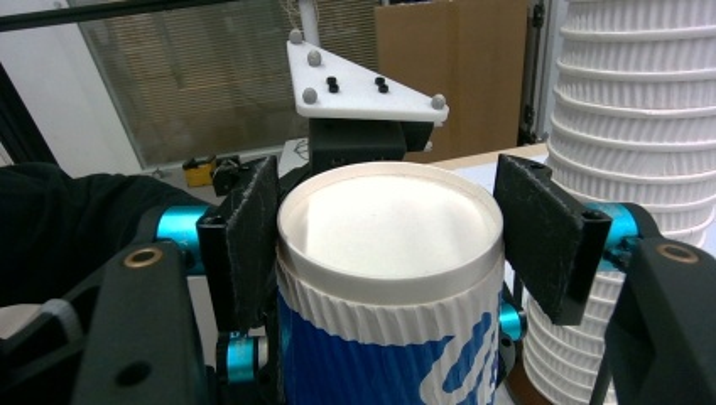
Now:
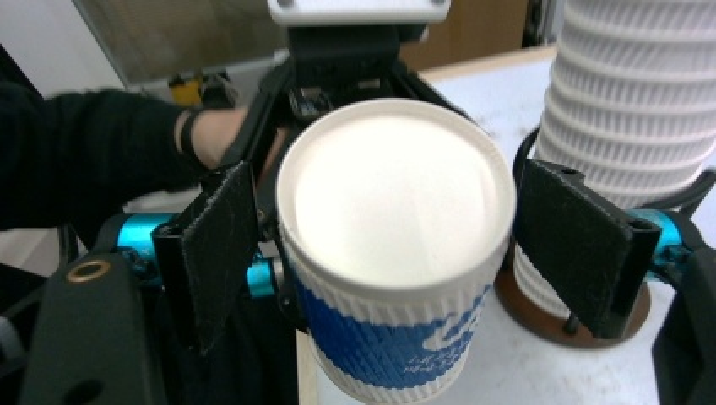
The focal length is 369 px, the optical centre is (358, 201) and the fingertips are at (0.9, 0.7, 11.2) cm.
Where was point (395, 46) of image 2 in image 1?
[402, 144]
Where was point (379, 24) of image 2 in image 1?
[389, 120]
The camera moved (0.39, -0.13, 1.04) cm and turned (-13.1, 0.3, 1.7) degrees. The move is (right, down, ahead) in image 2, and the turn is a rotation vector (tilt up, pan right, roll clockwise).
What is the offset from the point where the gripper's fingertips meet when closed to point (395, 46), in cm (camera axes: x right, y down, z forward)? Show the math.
Same point in image 1: (402, 144)
Lens distortion: small
Without the rotation = (402, 144) rotated by (13.1, -0.3, -1.7) degrees = (400, 51)
Disparity in x = 400 - 395 = 5 px, too small to triangulate
Depth by eye ≈ 13.8 cm
Right of the camera = (x - centre x) * depth / focal length = (395 - 358) * 13.8 / 369 = 1.4 cm
Down from the camera = (y - centre y) * depth / focal length = (46 - 201) * 13.8 / 369 = -5.8 cm
From the fingertips = (right, down, depth) - fingertips = (1.4, -5.8, 13.8) - (0.9, 0.7, 11.2) = (0.5, -6.5, 2.6) cm
Between the fingers? no
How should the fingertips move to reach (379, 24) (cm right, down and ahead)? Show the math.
Same point in image 1: (389, 120)
Lens distortion: small
Without the rotation = (389, 120) rotated by (13.1, -0.3, -1.7) degrees = (386, 24)
Disparity in x = 386 - 379 = 7 px, too small to triangulate
Depth by eye ≈ 13.5 cm
Right of the camera = (x - centre x) * depth / focal length = (379 - 358) * 13.5 / 369 = 0.8 cm
Down from the camera = (y - centre y) * depth / focal length = (24 - 201) * 13.5 / 369 = -6.5 cm
From the fingertips = (right, down, depth) - fingertips = (0.8, -6.5, 13.5) - (0.9, 0.7, 11.2) = (-0.1, -7.2, 2.3) cm
Between the fingers? no
